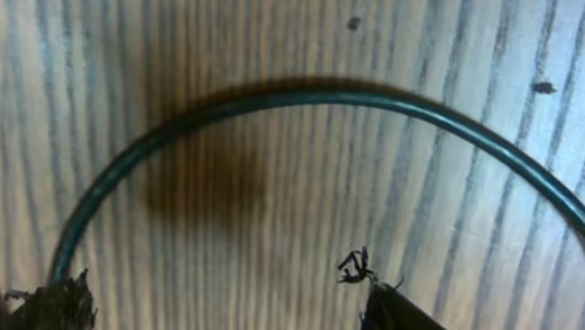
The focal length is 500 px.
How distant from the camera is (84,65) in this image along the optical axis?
11.2cm

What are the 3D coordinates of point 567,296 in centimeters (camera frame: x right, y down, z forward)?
(7.2, 3.4, 14.5)

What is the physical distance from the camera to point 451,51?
0.117 metres

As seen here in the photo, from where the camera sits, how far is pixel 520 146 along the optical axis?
0.418ft

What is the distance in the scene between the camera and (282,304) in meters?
0.140

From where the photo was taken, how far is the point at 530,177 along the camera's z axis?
12.9 cm

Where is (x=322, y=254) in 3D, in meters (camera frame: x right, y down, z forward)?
(0.007, 0.023, 0.135)

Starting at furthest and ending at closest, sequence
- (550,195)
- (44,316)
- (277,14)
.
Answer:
(550,195)
(277,14)
(44,316)

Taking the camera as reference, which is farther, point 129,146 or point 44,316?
point 129,146

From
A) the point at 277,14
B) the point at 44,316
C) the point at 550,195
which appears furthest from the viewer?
the point at 550,195

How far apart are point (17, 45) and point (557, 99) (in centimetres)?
12.6

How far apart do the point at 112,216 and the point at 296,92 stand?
2.24 inches

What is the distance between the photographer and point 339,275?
13.8 cm

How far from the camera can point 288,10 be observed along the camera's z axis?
4.35 inches

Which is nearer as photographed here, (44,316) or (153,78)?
(44,316)

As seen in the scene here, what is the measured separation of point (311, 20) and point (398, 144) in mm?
37

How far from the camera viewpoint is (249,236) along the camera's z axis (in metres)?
0.132

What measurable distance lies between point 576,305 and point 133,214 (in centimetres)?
12.0

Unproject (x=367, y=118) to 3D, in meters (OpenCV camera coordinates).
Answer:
(0.017, -0.011, 0.122)

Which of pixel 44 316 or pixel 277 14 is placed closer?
pixel 44 316

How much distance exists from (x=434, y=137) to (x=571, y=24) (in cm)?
3.8

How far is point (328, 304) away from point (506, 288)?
0.047 m

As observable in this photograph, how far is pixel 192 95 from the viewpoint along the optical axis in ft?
0.381
